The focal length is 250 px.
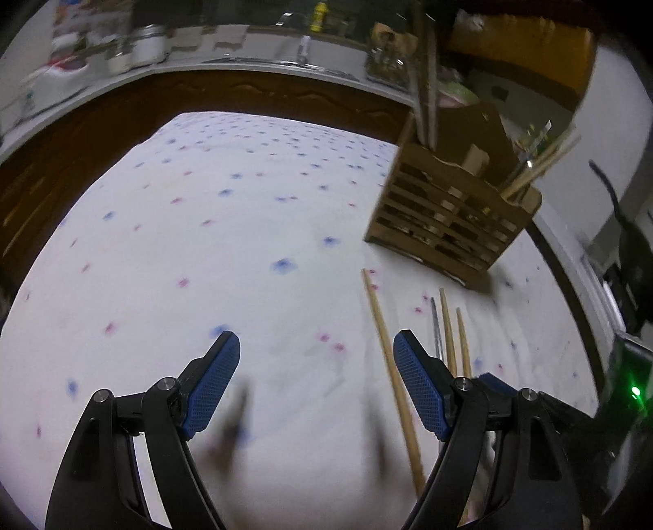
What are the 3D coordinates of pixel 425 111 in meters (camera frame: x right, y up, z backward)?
(0.086, 0.121, -0.153)

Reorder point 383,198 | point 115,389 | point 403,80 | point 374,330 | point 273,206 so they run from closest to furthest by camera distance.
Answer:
point 115,389 → point 374,330 → point 383,198 → point 273,206 → point 403,80

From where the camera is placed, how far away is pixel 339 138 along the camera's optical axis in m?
0.445

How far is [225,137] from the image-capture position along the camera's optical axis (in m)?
0.356

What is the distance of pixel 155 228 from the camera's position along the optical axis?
205mm

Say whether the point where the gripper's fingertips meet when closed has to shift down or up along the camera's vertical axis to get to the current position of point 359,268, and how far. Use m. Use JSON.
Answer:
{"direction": "up", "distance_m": 0.034}

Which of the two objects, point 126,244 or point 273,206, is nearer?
point 126,244

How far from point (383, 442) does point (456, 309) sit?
0.152m

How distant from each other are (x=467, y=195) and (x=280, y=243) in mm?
176

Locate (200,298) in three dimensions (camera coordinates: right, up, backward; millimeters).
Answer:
(-85, -23, -174)

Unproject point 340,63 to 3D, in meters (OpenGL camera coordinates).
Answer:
(0.167, 1.292, -1.193)

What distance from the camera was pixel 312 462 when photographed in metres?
0.118

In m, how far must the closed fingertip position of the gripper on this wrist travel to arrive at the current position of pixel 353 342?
0.060

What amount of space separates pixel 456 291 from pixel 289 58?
1662mm

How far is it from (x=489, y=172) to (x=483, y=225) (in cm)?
6.8

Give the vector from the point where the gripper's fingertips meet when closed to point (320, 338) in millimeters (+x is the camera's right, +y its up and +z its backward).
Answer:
(5, -16, -46)

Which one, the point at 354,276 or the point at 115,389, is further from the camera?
the point at 354,276

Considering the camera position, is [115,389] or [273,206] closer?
[115,389]

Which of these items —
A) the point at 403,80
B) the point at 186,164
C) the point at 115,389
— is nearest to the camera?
the point at 115,389

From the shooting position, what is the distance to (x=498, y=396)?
2.52 inches

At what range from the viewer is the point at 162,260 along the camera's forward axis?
7.31 inches

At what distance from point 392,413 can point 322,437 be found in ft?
0.170

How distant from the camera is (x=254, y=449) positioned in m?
0.117

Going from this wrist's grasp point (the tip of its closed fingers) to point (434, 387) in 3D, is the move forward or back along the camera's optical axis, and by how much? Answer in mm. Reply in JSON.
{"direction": "back", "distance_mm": 59}

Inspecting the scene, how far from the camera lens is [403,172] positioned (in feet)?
0.638

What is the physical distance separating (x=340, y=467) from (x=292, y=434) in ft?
0.124

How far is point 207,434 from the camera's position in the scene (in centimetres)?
11.5
